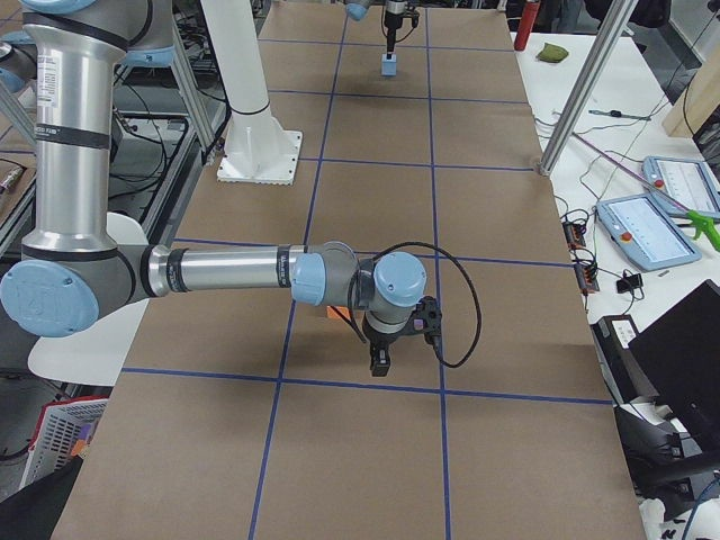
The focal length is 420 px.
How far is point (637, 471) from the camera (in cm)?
97.5
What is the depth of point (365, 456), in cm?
92.1
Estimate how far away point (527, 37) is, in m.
2.079
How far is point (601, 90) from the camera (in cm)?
190.0
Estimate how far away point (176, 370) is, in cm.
103.2
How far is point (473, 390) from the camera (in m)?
1.006
